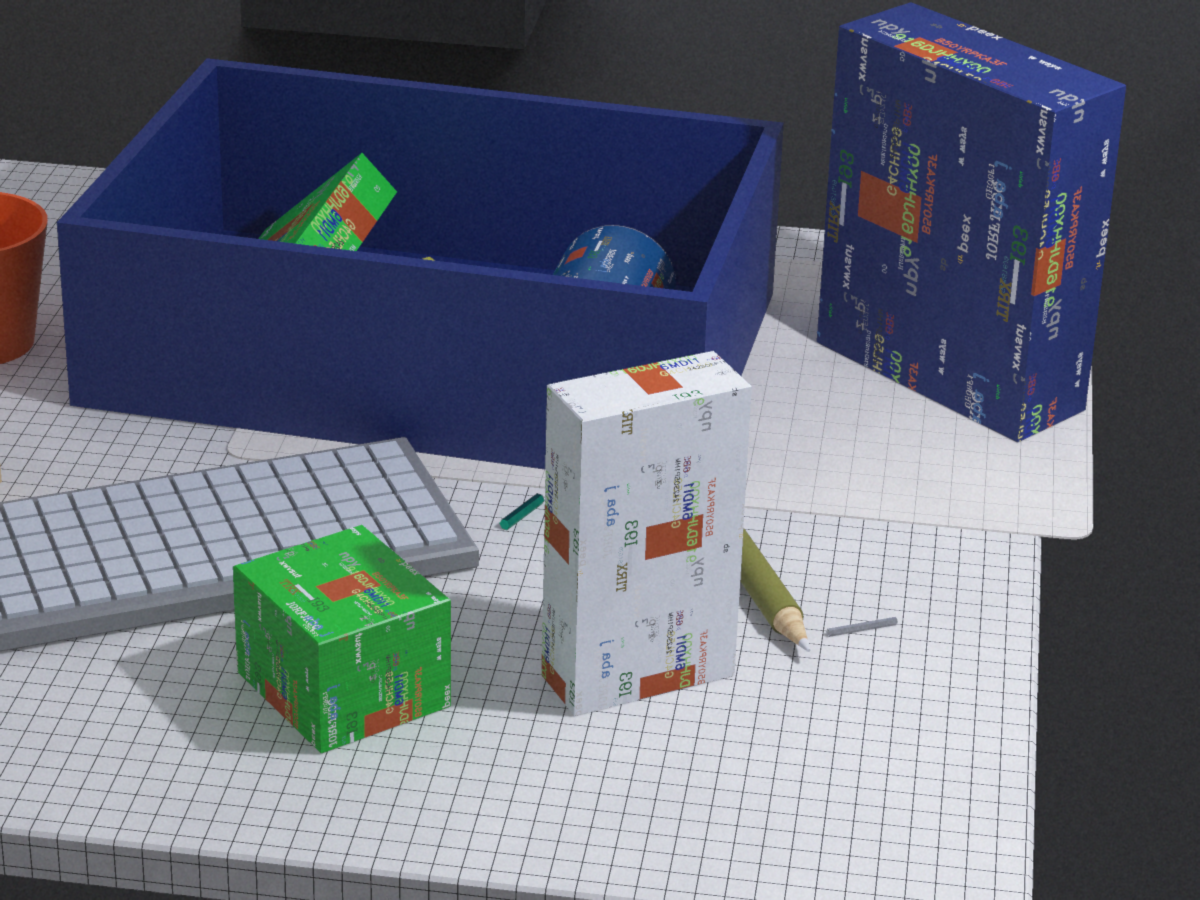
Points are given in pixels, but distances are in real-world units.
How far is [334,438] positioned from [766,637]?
12.30 inches

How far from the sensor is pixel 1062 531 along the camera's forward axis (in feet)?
5.344

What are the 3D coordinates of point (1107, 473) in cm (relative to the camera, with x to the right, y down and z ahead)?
(56.6, 2.6, 323.5)

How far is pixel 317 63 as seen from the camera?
421.7 centimetres

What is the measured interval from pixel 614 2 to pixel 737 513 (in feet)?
10.181

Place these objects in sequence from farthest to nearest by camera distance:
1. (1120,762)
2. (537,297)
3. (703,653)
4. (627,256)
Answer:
(1120,762) > (627,256) > (537,297) > (703,653)

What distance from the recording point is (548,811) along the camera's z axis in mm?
1392

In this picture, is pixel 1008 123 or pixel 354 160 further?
pixel 354 160

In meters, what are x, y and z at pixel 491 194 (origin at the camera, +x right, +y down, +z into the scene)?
(-0.070, -0.165, 1.878)

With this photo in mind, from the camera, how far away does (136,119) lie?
4.022 meters

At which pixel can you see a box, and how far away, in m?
(967, 216), 1.687 m

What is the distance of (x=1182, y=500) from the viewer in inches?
125.48

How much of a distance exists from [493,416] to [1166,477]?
1.713 metres

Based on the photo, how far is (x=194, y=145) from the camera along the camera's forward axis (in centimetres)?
185.4

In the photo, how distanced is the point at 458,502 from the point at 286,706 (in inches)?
9.13

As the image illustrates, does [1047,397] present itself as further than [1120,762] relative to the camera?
No

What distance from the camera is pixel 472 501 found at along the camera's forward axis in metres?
1.643

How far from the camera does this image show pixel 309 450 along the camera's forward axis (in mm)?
1686
